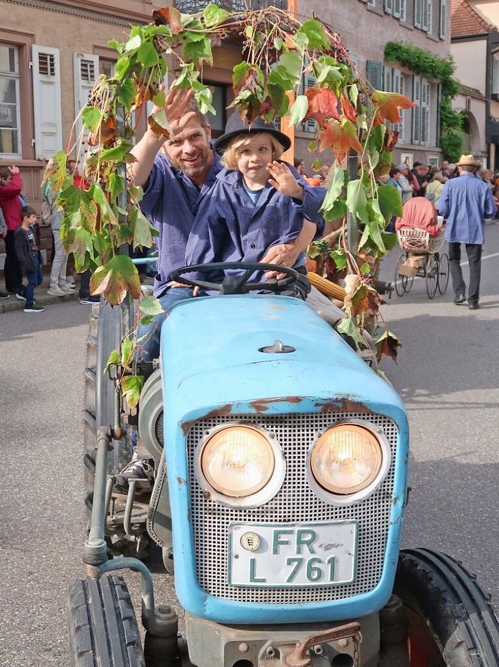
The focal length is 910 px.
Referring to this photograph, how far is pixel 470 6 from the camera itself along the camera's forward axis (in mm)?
45219

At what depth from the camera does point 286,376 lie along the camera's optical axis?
2248mm

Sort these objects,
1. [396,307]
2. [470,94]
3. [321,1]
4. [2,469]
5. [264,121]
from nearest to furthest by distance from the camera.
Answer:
[264,121], [2,469], [396,307], [321,1], [470,94]

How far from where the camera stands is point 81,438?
616cm

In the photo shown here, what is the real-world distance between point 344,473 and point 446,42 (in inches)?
1473

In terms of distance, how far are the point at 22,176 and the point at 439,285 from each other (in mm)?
7823

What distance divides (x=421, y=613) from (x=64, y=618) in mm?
1683

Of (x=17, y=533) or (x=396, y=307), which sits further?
(x=396, y=307)

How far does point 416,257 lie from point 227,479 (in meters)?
11.3

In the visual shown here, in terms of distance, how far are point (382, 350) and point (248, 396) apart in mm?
1814

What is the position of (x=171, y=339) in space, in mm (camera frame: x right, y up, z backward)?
(-250, -18, -2906)

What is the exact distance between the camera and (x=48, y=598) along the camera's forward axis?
3832 millimetres

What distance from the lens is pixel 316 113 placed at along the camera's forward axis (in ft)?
11.4

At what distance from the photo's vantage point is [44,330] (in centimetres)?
1091

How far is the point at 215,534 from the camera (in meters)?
2.25

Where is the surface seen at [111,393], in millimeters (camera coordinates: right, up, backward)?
(-614, -267, -4043)

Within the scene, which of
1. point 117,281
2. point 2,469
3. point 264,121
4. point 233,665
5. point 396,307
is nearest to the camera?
point 233,665

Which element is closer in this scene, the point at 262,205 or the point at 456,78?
the point at 262,205

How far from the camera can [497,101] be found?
1763 inches

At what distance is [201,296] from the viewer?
3604 mm

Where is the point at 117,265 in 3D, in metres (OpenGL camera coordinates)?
(-0.47, 0.24, -3.28)

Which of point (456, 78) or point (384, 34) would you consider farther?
point (456, 78)

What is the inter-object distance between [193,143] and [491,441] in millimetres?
3099
